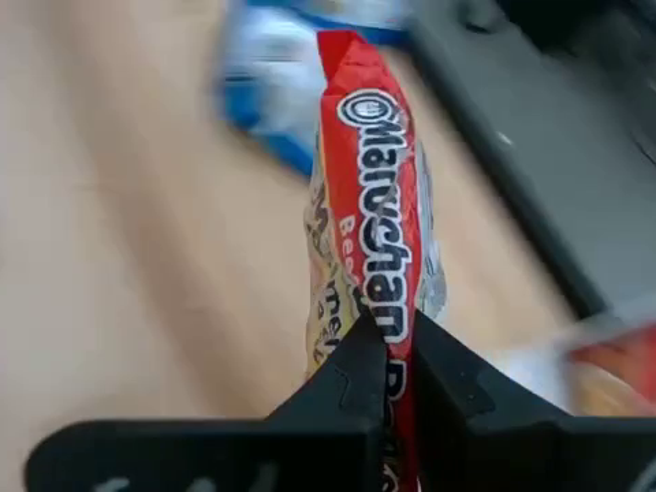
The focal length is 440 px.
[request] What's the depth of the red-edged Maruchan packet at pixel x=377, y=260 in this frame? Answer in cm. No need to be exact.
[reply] About 9 centimetres
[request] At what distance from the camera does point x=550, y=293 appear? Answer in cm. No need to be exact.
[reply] About 34 centimetres
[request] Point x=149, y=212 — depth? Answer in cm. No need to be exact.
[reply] About 26 centimetres
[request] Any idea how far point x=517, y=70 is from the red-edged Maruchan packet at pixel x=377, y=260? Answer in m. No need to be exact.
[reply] About 2.32 metres
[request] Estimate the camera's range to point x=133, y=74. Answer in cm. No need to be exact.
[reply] About 30 centimetres
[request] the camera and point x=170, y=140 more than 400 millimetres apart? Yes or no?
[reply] No
